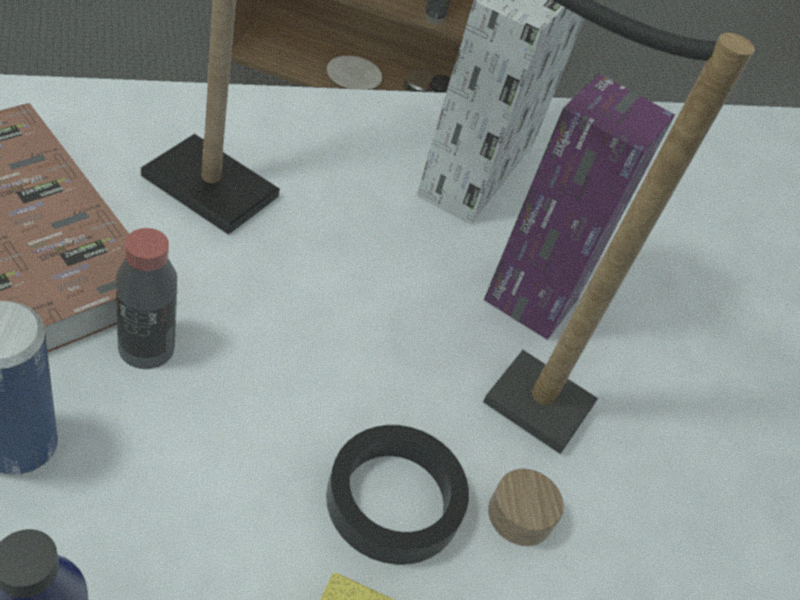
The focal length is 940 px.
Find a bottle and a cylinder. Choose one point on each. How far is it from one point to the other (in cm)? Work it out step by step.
Bottle: pixel (146, 300), depth ≈ 68.1 cm
Cylinder: pixel (525, 507), depth ≈ 70.1 cm
Difference in the image plane ≈ 31.6 cm
Depth difference = 70.1 − 68.1 = 2.0 cm
Distance = √(difference in the image plane² + depth difference²) = √(31.6² + 2.0²) = 31.7 cm
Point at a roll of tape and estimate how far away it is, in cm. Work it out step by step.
Pixel: (382, 537)
Edge pixels: (334, 463), (459, 525)
Size in pixels = √((459 − 334)² + (525 − 463)²) = 140 px
Real size ≈ 10.2 cm
Distance = focal length × real size ÷ size in pixels = 940 × 10.2 ÷ 140 = 68.5 cm
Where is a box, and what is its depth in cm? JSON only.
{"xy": [576, 202], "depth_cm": 74.5}
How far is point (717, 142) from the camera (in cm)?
111.1
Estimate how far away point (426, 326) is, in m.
0.832
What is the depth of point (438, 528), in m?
0.677
